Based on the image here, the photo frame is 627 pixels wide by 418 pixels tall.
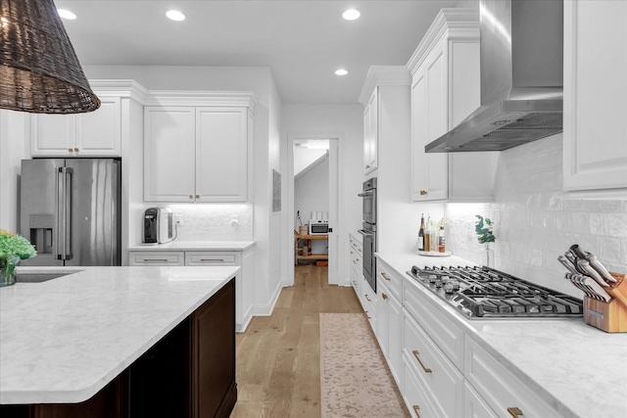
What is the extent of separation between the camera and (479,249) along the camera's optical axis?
2.57 m

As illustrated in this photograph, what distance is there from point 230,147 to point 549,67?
10.4 ft

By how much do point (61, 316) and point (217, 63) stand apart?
3617 millimetres

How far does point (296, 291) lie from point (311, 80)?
2995 millimetres

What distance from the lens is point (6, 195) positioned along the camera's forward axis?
139 inches

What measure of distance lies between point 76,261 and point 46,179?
829 millimetres

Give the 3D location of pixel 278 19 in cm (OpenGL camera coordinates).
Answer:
(-31, 167, -330)

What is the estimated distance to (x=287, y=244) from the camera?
582 centimetres

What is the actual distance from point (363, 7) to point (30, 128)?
338 centimetres

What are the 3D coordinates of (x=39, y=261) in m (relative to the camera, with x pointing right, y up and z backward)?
(-2.57, -0.50, -3.52)

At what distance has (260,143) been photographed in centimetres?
440

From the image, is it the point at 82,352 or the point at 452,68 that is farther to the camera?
the point at 452,68

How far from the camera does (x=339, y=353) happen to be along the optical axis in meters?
3.25

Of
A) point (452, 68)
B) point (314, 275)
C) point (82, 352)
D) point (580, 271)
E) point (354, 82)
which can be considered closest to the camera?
point (82, 352)

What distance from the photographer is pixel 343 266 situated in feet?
19.6

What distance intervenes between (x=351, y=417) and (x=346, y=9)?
3039 millimetres

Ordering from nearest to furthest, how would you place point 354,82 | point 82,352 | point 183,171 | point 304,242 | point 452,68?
1. point 82,352
2. point 452,68
3. point 183,171
4. point 354,82
5. point 304,242

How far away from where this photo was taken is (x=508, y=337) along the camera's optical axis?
116 centimetres

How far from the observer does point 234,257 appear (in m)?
3.73

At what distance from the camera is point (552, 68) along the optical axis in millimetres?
1535

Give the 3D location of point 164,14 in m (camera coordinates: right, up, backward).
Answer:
(-1.29, 1.69, -3.24)

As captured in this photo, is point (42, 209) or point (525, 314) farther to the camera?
point (42, 209)

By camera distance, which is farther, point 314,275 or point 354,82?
point 314,275
